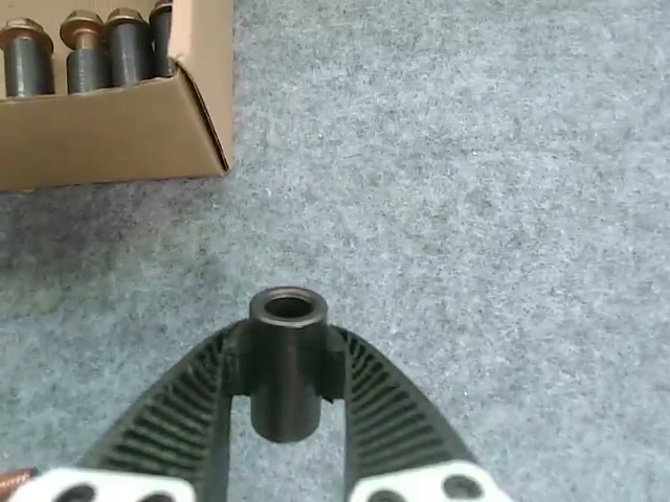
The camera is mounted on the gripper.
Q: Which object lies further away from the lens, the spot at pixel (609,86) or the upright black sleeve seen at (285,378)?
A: the spot at pixel (609,86)
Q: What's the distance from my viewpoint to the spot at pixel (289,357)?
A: 11.2 cm
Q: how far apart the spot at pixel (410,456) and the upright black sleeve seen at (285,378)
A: 4.1 cm
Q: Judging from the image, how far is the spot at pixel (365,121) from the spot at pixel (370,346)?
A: 12.6 cm
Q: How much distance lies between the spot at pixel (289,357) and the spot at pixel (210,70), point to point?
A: 10.9 cm
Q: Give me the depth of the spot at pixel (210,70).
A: 16.6 cm
